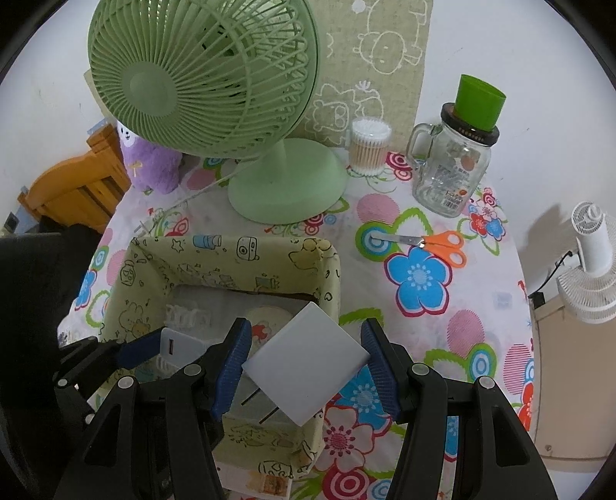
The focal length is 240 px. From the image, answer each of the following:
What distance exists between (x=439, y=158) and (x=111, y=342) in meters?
0.35

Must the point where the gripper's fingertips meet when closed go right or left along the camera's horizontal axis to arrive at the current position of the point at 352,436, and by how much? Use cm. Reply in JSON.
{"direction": "right", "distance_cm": 4.3}

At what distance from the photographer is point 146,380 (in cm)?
18.7

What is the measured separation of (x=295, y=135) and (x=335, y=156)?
94 mm

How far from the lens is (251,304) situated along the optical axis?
0.787 feet

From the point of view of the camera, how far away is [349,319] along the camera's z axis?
23.4cm

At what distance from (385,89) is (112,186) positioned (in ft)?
2.19

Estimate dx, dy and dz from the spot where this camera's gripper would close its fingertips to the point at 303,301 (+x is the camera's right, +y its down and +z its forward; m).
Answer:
(-0.004, 0.001, 0.103)

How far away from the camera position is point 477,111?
150 millimetres

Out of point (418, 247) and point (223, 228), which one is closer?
point (418, 247)

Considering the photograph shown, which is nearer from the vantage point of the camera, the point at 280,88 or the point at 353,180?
the point at 280,88

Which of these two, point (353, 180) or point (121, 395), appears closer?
point (121, 395)

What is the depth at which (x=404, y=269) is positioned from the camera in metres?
0.25

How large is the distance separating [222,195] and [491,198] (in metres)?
0.44

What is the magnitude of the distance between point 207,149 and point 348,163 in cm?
23.6

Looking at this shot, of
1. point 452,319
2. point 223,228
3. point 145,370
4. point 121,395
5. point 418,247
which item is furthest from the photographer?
point 223,228

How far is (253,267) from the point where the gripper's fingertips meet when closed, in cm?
8.0

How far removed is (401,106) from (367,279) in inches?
10.67

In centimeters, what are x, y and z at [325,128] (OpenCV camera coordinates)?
(3.2, -22.1, 34.3)

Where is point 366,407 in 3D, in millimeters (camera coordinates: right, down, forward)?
(58, 137, 191)

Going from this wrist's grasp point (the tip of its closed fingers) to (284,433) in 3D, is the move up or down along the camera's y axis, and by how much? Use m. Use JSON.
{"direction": "down", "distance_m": 0.108}

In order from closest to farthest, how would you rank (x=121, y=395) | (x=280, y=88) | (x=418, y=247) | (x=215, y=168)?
(x=121, y=395) < (x=280, y=88) < (x=418, y=247) < (x=215, y=168)

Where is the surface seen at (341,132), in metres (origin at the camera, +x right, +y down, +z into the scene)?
(0.058, -0.216, 0.345)

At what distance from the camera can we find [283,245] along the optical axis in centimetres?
16.4

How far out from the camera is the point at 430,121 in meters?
0.29

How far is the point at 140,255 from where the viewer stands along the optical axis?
0.19m

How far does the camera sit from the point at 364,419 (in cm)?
18.5
